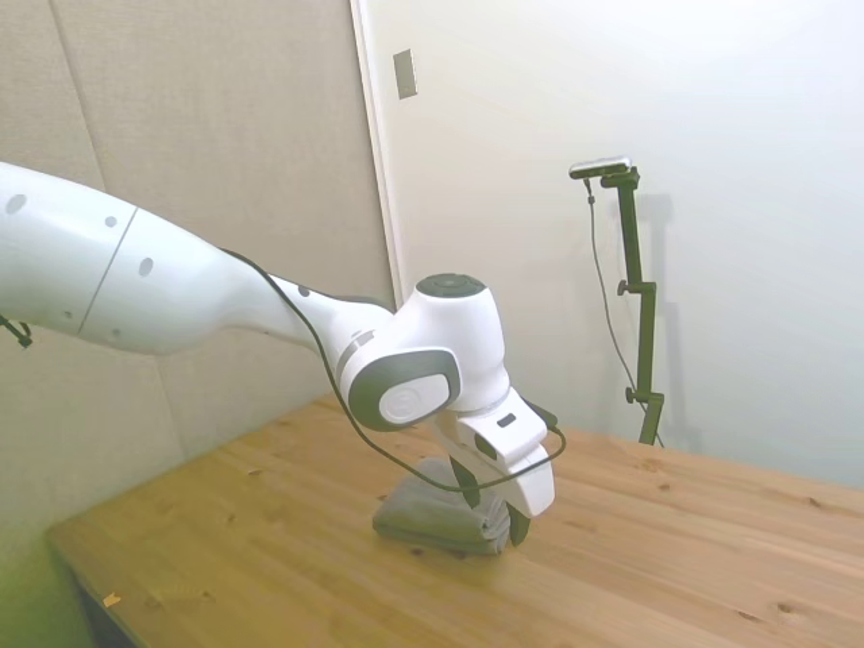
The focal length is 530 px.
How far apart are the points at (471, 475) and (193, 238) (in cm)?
45.3
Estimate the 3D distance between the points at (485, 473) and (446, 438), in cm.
7.4
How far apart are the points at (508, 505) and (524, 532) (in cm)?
5.6
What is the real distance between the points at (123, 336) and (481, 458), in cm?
38.2
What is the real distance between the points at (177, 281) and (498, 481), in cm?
38.8
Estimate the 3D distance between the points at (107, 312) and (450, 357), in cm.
27.9
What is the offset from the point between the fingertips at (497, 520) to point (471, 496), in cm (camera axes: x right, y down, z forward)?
-3.2, -2.5, 2.0
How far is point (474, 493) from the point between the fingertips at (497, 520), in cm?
4.5
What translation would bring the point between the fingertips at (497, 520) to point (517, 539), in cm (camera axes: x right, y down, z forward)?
1.8, 0.5, -4.9
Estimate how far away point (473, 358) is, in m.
0.518
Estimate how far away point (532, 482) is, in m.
0.540
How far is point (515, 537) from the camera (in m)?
0.635
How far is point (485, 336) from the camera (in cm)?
51.6
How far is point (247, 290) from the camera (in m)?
0.496
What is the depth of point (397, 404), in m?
0.492
